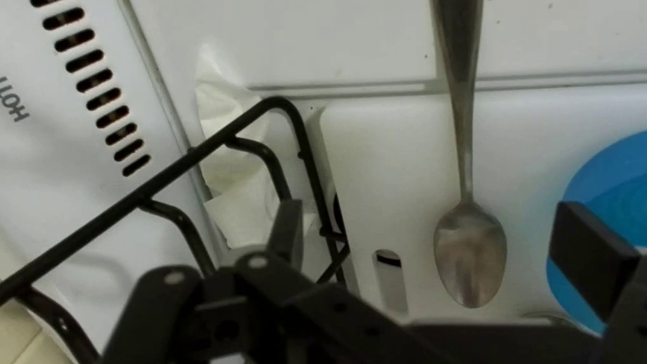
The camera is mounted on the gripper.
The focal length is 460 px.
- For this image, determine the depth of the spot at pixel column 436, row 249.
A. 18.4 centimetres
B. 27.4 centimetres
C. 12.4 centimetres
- B. 27.4 centimetres
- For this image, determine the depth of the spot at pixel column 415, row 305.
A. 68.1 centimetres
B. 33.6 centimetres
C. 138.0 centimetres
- B. 33.6 centimetres
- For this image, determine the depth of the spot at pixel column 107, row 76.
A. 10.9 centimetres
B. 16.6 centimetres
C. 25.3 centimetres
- C. 25.3 centimetres
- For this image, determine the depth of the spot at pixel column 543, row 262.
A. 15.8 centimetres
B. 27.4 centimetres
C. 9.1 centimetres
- B. 27.4 centimetres
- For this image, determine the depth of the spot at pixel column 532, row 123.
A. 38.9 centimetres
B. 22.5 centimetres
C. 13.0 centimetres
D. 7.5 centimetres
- B. 22.5 centimetres
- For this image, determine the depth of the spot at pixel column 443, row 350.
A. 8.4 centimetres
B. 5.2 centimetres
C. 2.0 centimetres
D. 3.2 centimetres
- A. 8.4 centimetres
